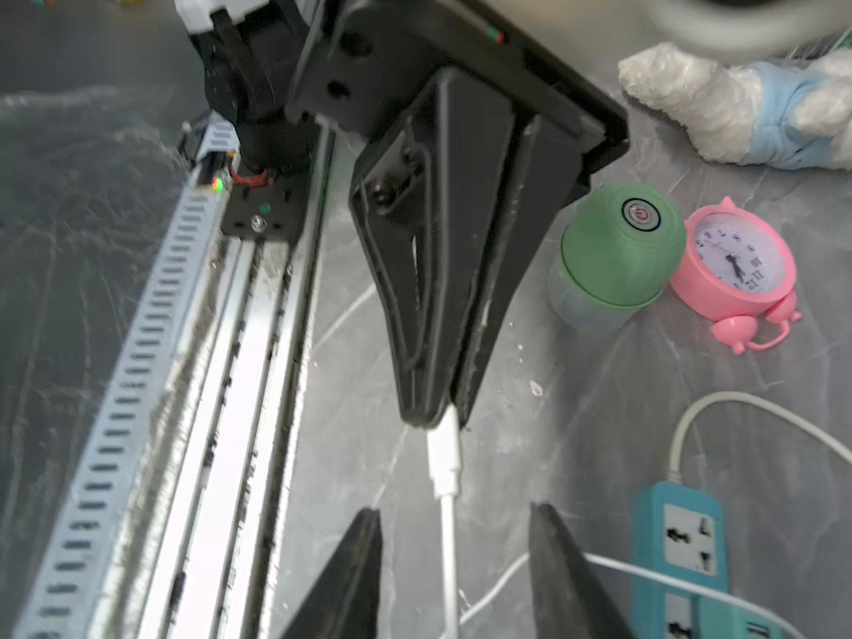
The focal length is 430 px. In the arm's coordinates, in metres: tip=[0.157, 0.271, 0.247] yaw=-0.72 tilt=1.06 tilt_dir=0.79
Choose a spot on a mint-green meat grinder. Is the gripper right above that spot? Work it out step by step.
Mint-green meat grinder: pixel (616, 250)
Where the gripper would land: (407, 573)
Gap right in the image ≈ 0.135 m
Gap up in the image ≈ 0.181 m
Image right, in the arm's axes = (cos(yaw), sin(yaw)) = (cos(-0.72), sin(-0.72)) = (0.752, -0.659)
Image up, in the arm's axes = (-sin(yaw), cos(yaw)) = (0.659, 0.752)
Move = gap right × image right + gap up × image up = 0.135 × (0.752, -0.659) + 0.181 × (0.659, 0.752) = (0.221, 0.047) m
Target = tip + move = (0.157, 0.271) + (0.221, 0.047) = (0.378, 0.318) m
Length of the move = √(0.221² + 0.047²) = 0.226 m
Lined up (within 0.02 m)? 0.226 ≥ 0.02, so no
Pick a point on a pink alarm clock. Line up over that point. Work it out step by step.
Pink alarm clock: pixel (733, 270)
Where the gripper would land: (407, 573)
Gap right in the image ≈ 0.294 m
Gap up in the image ≈ 0.230 m
Image right, in the arm's axes = (cos(yaw), sin(yaw)) = (cos(-0.72), sin(-0.72)) = (0.752, -0.659)
Image up, in the arm's axes = (-sin(yaw), cos(yaw)) = (0.659, 0.752)
Move = gap right × image right + gap up × image up = 0.294 × (0.752, -0.659) + 0.230 × (0.659, 0.752) = (0.373, -0.021) m
Target = tip + move = (0.157, 0.271) + (0.373, -0.021) = (0.530, 0.250) m
Length of the move = √(0.373² + (-0.021)²) = 0.374 m
Lined up before the move (within 0.02 m)? 0.374 ≥ 0.02, so no
